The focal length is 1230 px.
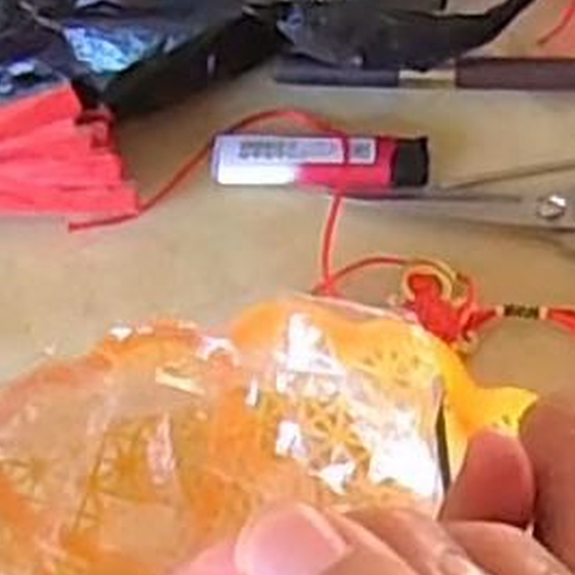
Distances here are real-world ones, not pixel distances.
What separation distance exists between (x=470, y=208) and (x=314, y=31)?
3.35 inches

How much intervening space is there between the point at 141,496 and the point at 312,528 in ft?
0.68

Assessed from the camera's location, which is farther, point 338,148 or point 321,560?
point 338,148

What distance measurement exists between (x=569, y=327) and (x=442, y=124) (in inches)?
4.12

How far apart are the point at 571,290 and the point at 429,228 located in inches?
2.18

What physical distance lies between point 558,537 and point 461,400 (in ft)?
0.45

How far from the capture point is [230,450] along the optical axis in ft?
1.23

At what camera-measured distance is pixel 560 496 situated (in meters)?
0.21

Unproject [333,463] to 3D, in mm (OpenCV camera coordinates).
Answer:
(14, 51, 368)

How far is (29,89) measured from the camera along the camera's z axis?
17.92 inches

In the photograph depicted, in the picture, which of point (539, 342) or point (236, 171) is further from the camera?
point (236, 171)

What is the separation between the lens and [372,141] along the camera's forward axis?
1.509 ft

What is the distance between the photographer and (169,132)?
49.1 centimetres

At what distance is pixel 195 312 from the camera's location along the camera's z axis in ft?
1.42

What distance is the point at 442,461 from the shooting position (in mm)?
350

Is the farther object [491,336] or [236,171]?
[236,171]

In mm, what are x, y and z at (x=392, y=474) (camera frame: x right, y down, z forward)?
(30, 52, 356)

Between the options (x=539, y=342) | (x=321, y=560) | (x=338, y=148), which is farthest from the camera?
(x=338, y=148)

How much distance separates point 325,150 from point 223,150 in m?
0.04

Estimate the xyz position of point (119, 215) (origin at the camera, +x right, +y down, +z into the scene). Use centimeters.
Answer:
(-6.1, -2.7, 45.1)

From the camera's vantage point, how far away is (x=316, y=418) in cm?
37.2

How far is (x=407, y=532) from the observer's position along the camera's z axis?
189 mm

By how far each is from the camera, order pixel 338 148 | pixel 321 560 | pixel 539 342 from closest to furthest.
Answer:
1. pixel 321 560
2. pixel 539 342
3. pixel 338 148
